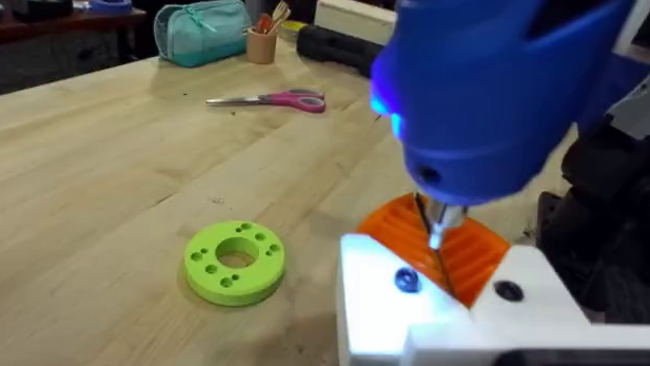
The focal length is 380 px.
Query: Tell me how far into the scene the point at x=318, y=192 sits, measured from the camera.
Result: The camera is 18.4 in from the point at x=318, y=192.
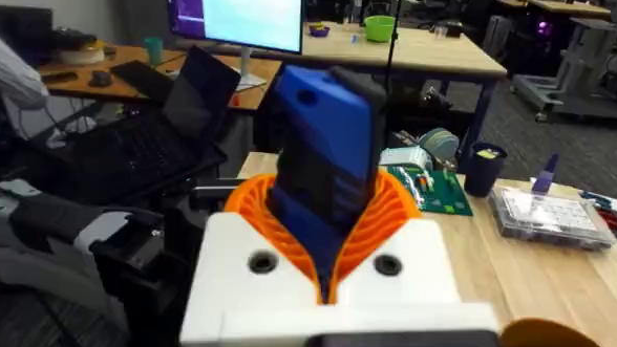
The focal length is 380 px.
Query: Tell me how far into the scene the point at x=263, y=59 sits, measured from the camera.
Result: The camera is 87.9 in from the point at x=263, y=59.
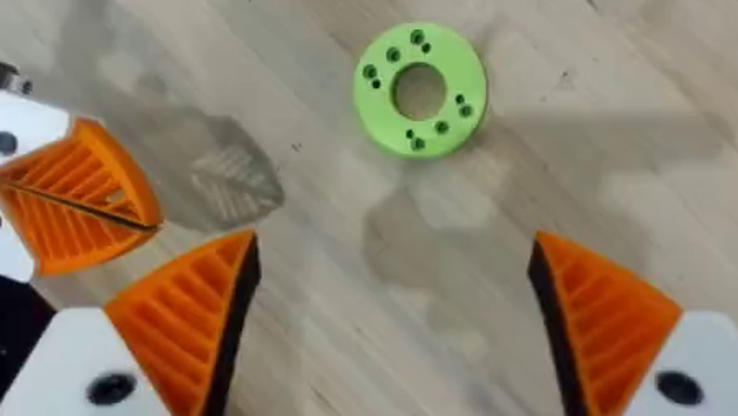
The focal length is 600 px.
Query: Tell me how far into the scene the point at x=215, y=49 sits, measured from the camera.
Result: The camera is 17.5 in from the point at x=215, y=49.
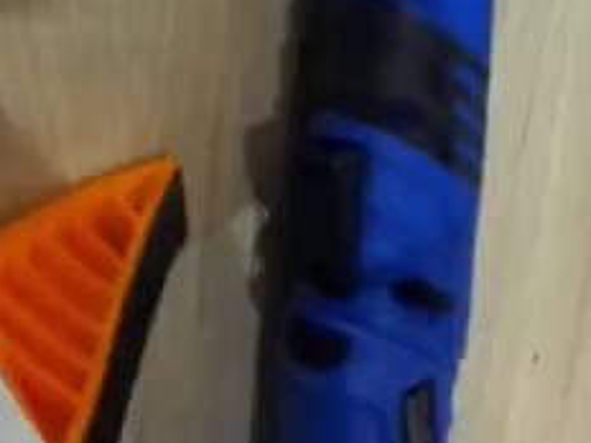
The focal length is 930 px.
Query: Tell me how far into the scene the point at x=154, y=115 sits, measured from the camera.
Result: The camera is 8.0 in from the point at x=154, y=115.
